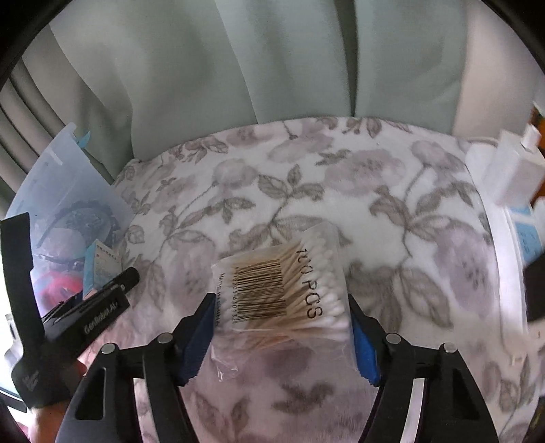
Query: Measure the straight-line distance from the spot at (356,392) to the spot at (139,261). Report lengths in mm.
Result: 218
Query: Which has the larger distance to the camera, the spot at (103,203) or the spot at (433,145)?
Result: spot at (103,203)
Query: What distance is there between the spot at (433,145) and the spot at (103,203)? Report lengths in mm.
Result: 384
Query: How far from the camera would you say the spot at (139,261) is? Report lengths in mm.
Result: 184
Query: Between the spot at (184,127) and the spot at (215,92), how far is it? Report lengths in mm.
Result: 82
